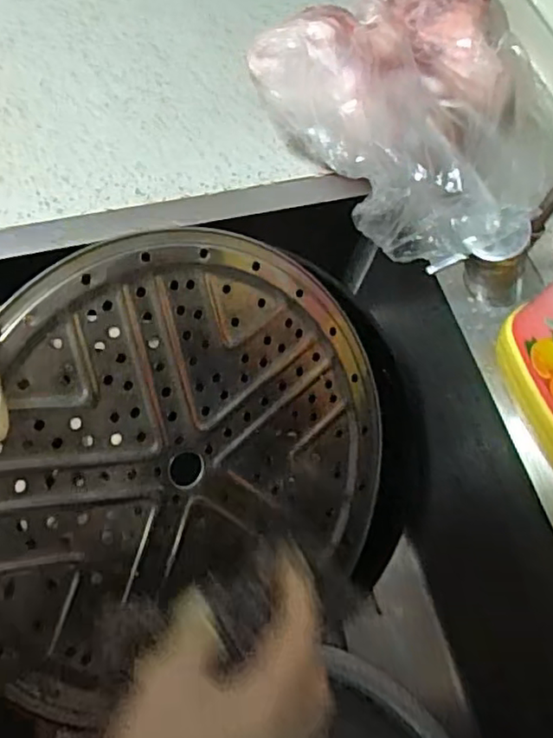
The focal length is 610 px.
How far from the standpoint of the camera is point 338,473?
43.6 centimetres

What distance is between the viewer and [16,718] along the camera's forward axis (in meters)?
0.33

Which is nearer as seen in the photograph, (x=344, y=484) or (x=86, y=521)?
(x=86, y=521)

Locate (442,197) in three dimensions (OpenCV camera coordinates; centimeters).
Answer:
(9.2, -9.9, 33.4)

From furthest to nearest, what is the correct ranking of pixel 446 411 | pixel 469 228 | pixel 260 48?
pixel 446 411 → pixel 260 48 → pixel 469 228

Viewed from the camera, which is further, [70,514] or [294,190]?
[294,190]

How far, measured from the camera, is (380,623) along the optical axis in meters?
0.54

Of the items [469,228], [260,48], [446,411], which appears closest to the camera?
[469,228]

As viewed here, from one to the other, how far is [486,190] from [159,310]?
0.644 feet

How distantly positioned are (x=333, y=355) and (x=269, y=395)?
0.05 meters

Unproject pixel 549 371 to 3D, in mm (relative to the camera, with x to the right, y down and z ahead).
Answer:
(146, -5, 351)

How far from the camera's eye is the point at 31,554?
1.121ft

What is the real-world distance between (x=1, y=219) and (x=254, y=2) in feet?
1.02

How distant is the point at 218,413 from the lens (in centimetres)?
38.3

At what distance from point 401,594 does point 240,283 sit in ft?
1.01

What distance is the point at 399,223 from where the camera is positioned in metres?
0.35

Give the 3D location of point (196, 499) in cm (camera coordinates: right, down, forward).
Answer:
(-5.0, 7.1, 38.4)

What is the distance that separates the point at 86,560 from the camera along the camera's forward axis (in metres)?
0.36

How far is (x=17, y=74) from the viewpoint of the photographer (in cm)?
45.4

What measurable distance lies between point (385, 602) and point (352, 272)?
0.861 feet

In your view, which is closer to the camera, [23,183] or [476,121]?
[476,121]

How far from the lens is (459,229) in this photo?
343mm

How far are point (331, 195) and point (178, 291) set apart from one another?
6.27 inches
